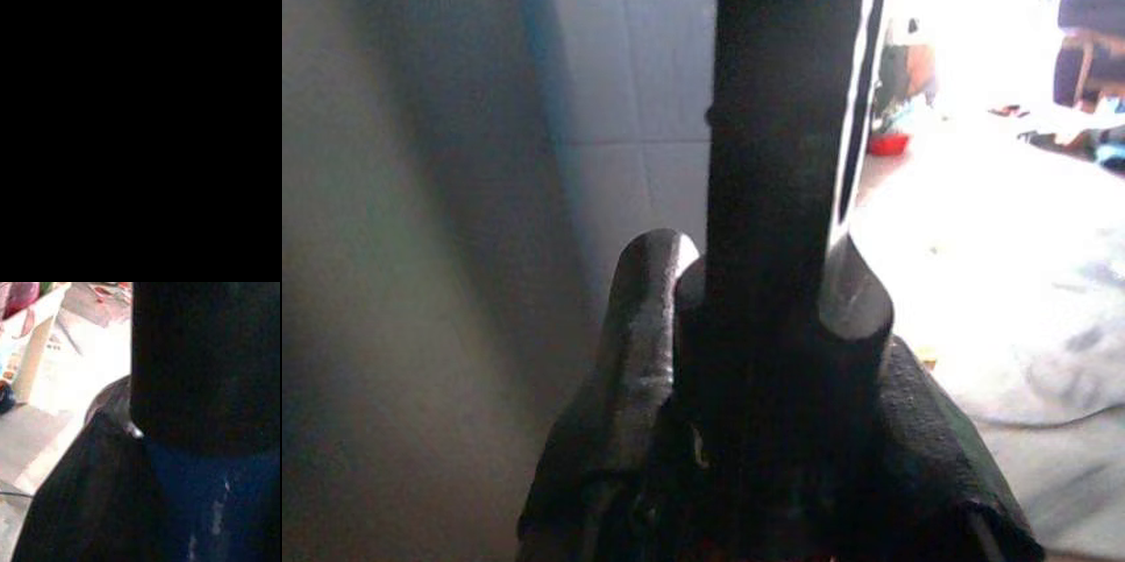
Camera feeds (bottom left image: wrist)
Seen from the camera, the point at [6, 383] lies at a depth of one hundred twenty-four centimetres.
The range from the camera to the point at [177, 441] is seven centimetres.
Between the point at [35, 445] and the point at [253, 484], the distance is one hundred eighteen centimetres.
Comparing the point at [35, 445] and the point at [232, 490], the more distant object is the point at [35, 445].
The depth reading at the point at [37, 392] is one hundred thirty-seven centimetres.
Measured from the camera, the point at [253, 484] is seven centimetres away.
